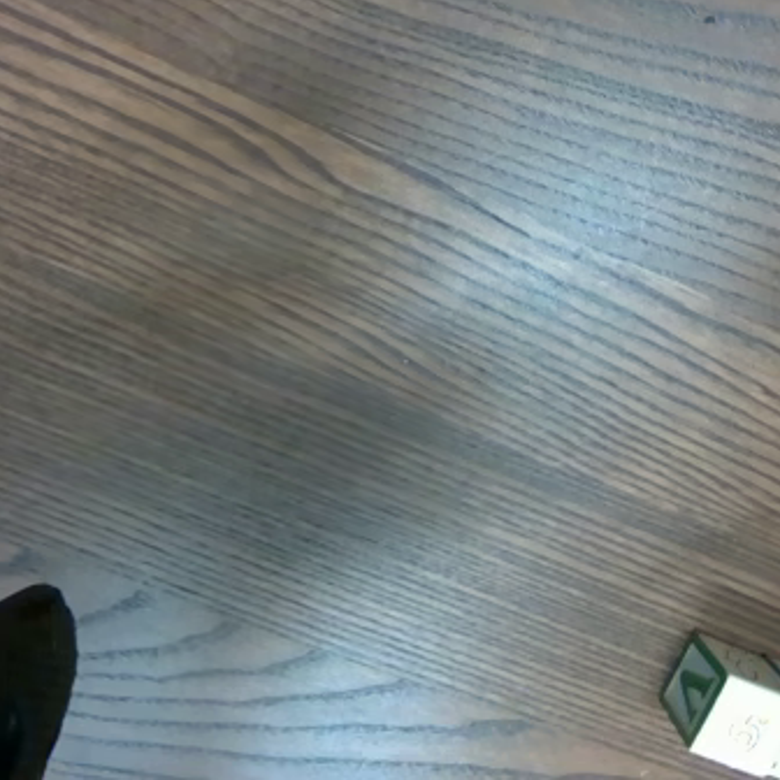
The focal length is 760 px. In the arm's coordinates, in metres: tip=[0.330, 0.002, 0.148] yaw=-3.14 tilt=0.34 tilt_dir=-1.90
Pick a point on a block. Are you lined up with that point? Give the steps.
Block: at (730, 702)
Going straight down, the gripper lands at: (402, 401)
Offset right in the picture ≈ 0.106 m
Offset up in the picture ≈ -0.095 m
Picture right, in the arm's axes = (cos(yaw), sin(yaw)) = (cos(-3.14), sin(-3.14)) = (-1.000, -0.002)
Picture up, in the arm's axes = (-sin(yaw), cos(yaw)) = (0.002, -1.000)
Move = offset right × picture right + offset up × picture up = 0.106 × (-1.000, -0.002) + (-0.095) × (0.002, -1.000) = (-0.106, 0.095) m
Target = tip + move = (0.330, 0.002) + (-0.106, 0.095) = (0.224, 0.097) m
Length of the move = √((-0.106)² + 0.095²) = 0.142 m
Lined up (within 0.02 m)? 0.142 ≥ 0.02, so no
